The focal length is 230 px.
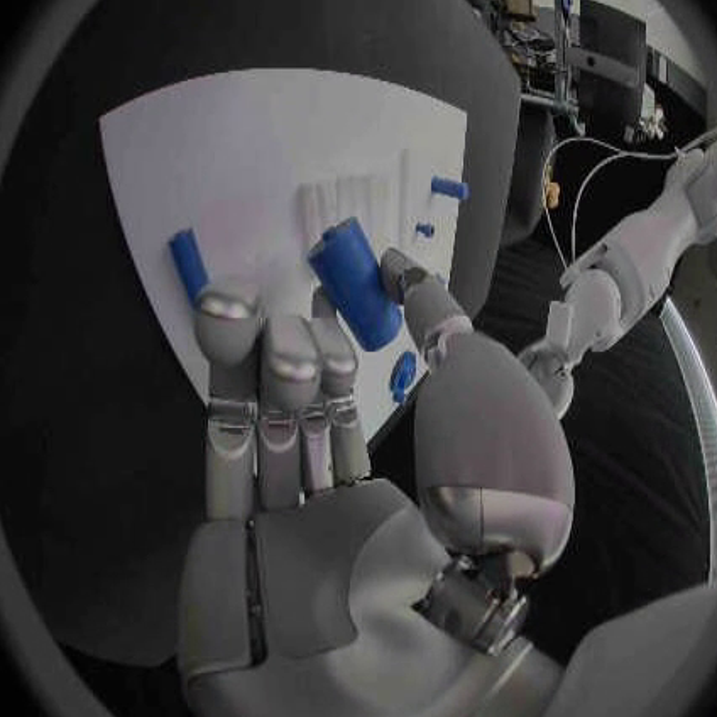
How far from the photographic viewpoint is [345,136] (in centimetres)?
13.4

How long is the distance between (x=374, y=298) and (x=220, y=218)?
96 millimetres

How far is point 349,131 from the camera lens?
0.134 metres

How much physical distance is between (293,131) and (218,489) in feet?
0.517

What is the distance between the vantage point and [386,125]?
0.498 ft

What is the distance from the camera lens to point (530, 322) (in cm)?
127.9

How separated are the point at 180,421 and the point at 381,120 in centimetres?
24.3

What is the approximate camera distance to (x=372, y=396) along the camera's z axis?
1.040 ft

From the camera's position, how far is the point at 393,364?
326mm

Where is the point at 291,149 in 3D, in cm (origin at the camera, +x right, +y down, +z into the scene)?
(-4.3, -10.4, 11.5)

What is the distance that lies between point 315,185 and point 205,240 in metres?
0.078

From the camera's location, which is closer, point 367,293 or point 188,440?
point 367,293

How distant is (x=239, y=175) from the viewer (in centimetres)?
10.2

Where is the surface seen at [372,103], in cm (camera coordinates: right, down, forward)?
(0.9, -16.0, 13.4)

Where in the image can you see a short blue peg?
(355,284)

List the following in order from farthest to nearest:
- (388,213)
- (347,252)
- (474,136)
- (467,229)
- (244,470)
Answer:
(467,229)
(474,136)
(388,213)
(347,252)
(244,470)

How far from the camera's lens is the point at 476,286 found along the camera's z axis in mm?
549

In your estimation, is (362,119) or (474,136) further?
(474,136)
